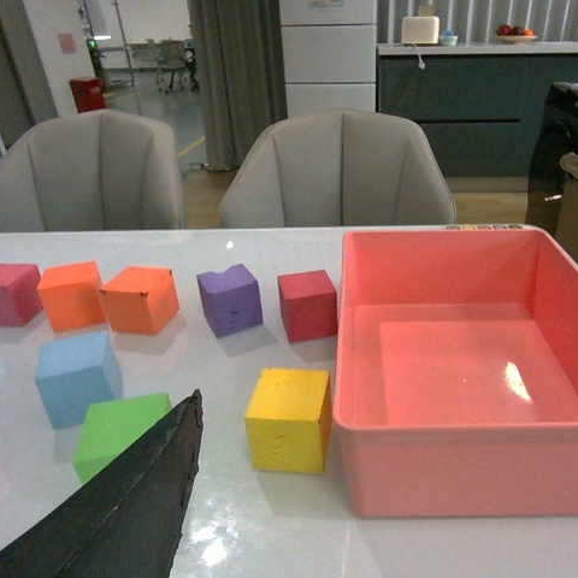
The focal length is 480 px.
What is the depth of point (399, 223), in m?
1.023
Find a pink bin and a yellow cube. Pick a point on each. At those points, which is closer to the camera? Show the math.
Pink bin: pixel (482, 346), depth ≈ 54.8 cm
Yellow cube: pixel (289, 408), depth ≈ 38.0 cm
Depths: 38.0 < 54.8
Answer: yellow cube
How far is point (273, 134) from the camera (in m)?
1.039
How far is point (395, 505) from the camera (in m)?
0.354
